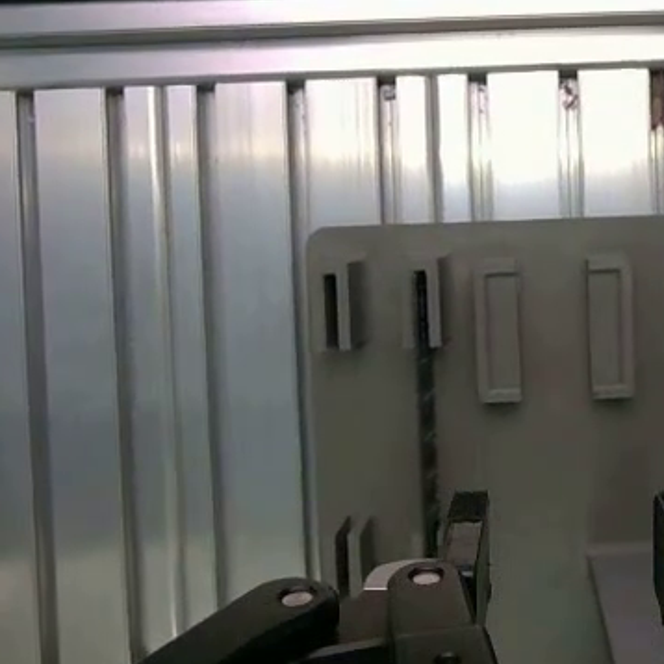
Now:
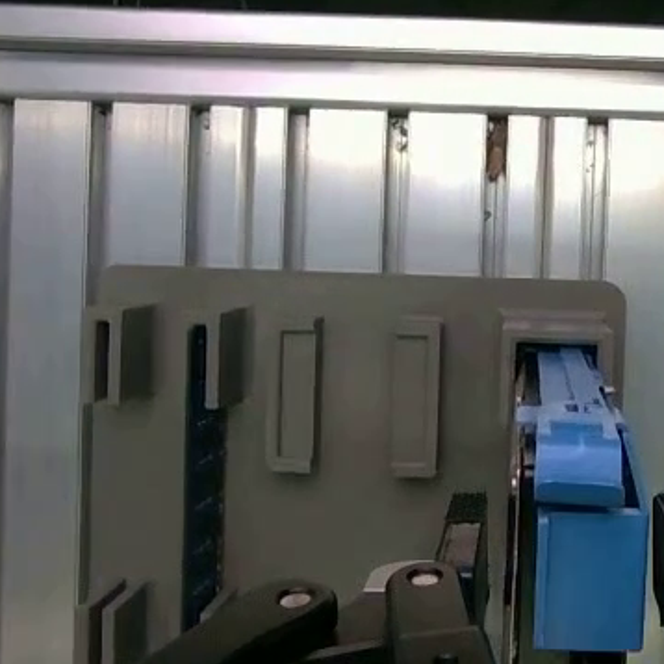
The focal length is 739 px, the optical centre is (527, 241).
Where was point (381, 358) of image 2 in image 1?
[573, 295]
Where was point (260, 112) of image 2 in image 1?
[441, 80]
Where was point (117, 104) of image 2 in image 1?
[310, 82]
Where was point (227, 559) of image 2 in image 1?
[443, 489]
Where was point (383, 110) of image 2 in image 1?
[554, 71]
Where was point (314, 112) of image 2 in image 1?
[491, 77]
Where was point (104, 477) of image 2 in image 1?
[325, 423]
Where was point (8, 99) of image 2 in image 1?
[209, 84]
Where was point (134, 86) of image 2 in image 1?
[325, 64]
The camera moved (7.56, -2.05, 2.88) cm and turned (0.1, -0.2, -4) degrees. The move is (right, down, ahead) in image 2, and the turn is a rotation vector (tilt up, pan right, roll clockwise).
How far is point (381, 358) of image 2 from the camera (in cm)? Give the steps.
Same point in image 1: (573, 295)
Lens distortion: small
Corrected for the turn = (573, 295) rotated by (-0.1, 0.2, 4) degrees = (572, 299)
Parallax in x = 572 − 381 = 191 px
Pixels from centre = 572 − 527 = 45 px
Depth = (focal length × move right − pixels from centre × move ahead) / parallax = (739 × 7.56 − 45 × 2.88) / 191 = (5586.84 − 129.6) / 191 = 5457.24 / 191 = 28.6 cm
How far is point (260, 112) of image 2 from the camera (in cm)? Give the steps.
Same point in image 1: (441, 80)
Lens distortion: small
Corrected for the turn = (441, 80) rotated by (-0.1, 0.2, 4) degrees = (455, 76)
Parallax in x = 455 − 260 = 195 px
Pixels from centre = 455 − 527 = -72 px
Depth = (focal length × move right − pixels from centre × move ahead) / parallax = (739 × 7.56 − (-72) × 2.88) / 195 = (5586.84 − (-207.36)) / 195 = 5794.2 / 195 = 29.7 cm
